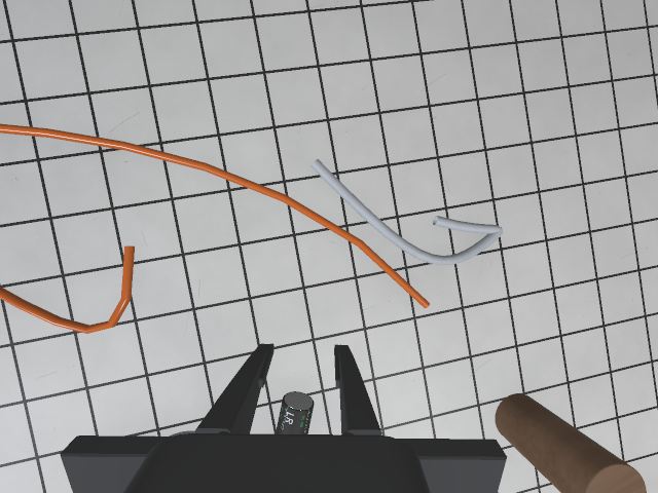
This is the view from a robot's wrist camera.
Q1. Determine the displacement, expressed in the gripper frame, that brings the fingertips to the cylinder at (562,450).
A1. 0.147 metres right, 0.067 metres down, 0.003 metres back

Q2. Determine the displacement, expressed in the gripper frame, that brings the fingertips to the spot at (144,270).
A2. 0.108 metres left, 0.025 metres up, 0.047 metres forward

Q3. Determine the displacement, expressed in the gripper frame, that brings the fingertips to the spot at (63,176).
A3. 0.156 metres left, 0.085 metres up, 0.058 metres forward

